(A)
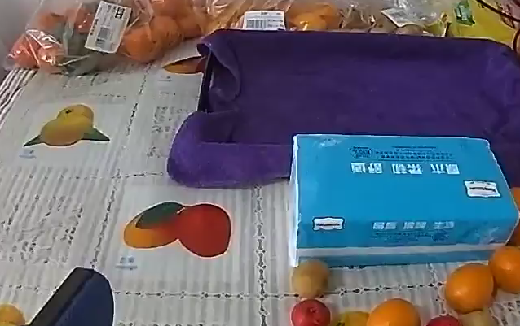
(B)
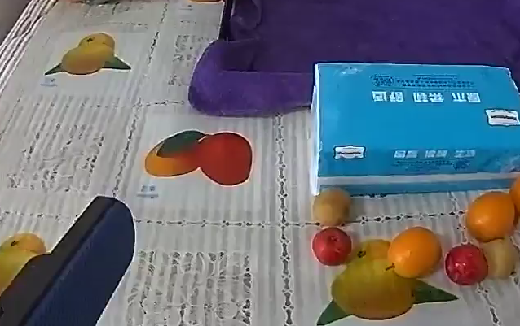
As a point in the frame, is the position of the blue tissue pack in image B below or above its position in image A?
Above
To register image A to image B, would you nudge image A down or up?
Up
